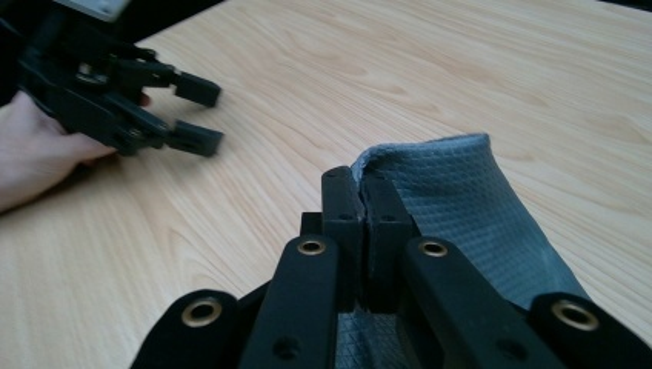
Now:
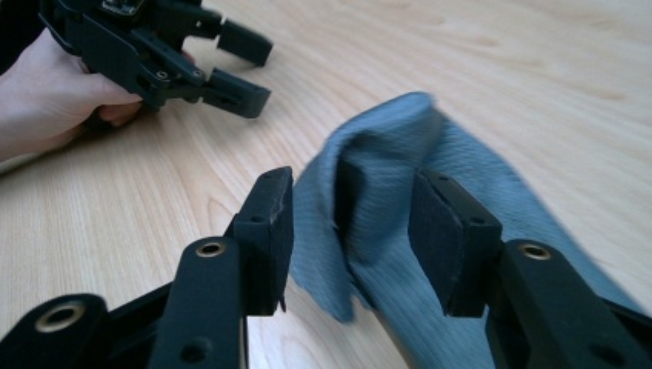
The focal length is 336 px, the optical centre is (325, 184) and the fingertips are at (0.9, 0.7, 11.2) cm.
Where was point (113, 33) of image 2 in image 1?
[90, 101]
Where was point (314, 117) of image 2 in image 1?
[259, 157]
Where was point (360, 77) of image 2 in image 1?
[297, 121]
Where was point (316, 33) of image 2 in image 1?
[261, 81]
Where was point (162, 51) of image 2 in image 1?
[131, 110]
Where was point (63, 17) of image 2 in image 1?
[44, 89]
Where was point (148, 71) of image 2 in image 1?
[123, 130]
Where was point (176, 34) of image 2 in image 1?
[135, 87]
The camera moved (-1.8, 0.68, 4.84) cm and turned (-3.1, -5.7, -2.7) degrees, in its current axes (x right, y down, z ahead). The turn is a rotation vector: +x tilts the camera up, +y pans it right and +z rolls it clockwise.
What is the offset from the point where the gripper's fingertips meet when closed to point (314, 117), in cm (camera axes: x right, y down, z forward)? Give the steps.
Match in image 1: (259, 157)
Lens distortion: small
Without the rotation = (259, 157) rotated by (3.1, 5.7, 2.7) degrees = (295, 137)
Disparity in y = 137 − 117 = 20 px
Pixels from centre = 137 − 184 = -47 px
Depth = (focal length × move down − pixels from centre × move ahead) ÷ disparity = (336 × 0.68 − (-47) × 4.84) ÷ 20 = (228.48 − (-227.48)) ÷ 20 = 455.96 ÷ 20 = 22.8 cm
Right of the camera = (x − centre x) × depth ÷ focal length = (314 − 325) × 22.8 ÷ 336 = -0.7 cm
Down from the camera = (y − centre y) × depth ÷ focal length = (117 − 184) × 22.8 ÷ 336 = -4.5 cm
From the fingertips = (right, down, depth) − fingertips = (-0.7, -4.5, 22.8) − (0.9, 0.7, 11.2) = (-1.6, -5.2, 11.6) cm
Would closing now pinch that exact spot? no
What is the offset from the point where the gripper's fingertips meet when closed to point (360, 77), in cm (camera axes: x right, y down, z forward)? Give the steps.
Match in image 1: (297, 121)
Lens distortion: small
Without the rotation = (297, 121) rotated by (3.1, 5.7, 2.7) degrees = (334, 102)
Disparity in x = 334 − 360 = -26 px
Pixels from centre = 334 − 325 = 9 px
Depth = (focal length × move right − pixels from centre × move ahead) ÷ disparity = (336 × (-1.8) − 9 × 4.84) ÷ (-26) = (-604.8 − 43.56) ÷ (-26) = -648.36 ÷ (-26) = 24.9 cm
Right of the camera = (x − centre x) × depth ÷ focal length = (360 − 325) × 24.9 ÷ 336 = 2.6 cm
Down from the camera = (y − centre y) × depth ÷ focal length = (77 − 184) × 24.9 ÷ 336 = -7.9 cm
From the fingertips = (right, down, depth) − fingertips = (2.6, -7.9, 24.9) − (0.9, 0.7, 11.2) = (1.7, -8.6, 13.7) cm
Would closing now pinch that exact spot? no
